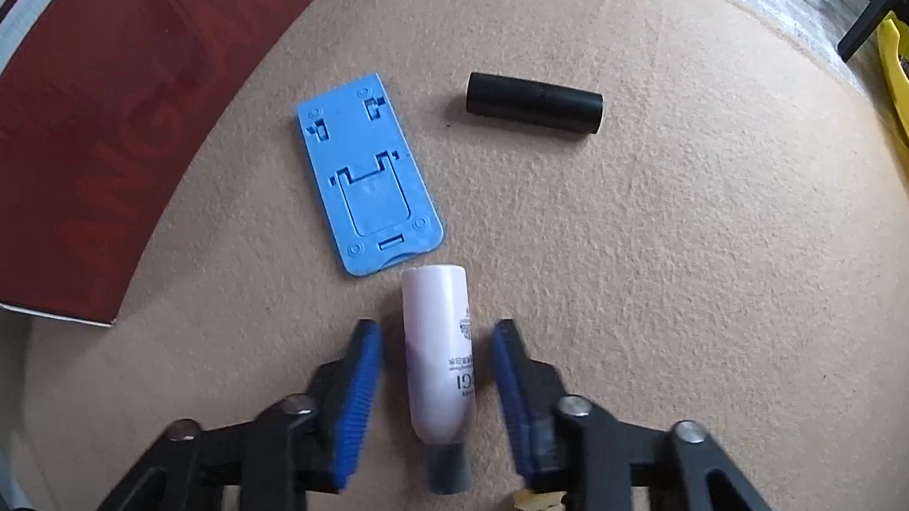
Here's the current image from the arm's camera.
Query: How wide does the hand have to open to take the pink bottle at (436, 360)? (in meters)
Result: About 0.020 meters
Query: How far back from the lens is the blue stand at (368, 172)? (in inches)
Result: About 5.5 inches
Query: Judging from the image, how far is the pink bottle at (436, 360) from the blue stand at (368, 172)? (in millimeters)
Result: About 71 millimeters
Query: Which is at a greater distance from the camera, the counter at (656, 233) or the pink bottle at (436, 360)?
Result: The counter
